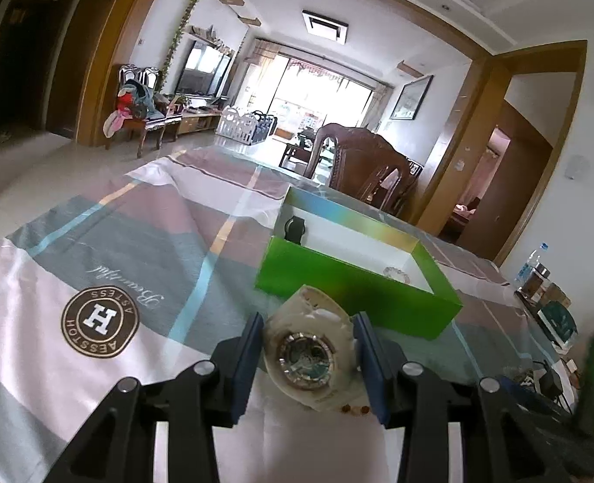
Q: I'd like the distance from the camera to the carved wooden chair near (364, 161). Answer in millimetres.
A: 1105 millimetres
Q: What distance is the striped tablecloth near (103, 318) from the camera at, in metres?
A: 0.19 metres
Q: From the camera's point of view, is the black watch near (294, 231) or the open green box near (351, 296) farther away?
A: the black watch
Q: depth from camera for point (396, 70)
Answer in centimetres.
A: 405 centimetres
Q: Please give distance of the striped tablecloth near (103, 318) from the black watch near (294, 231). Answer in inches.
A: 11 inches
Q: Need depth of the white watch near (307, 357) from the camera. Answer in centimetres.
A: 11 centimetres
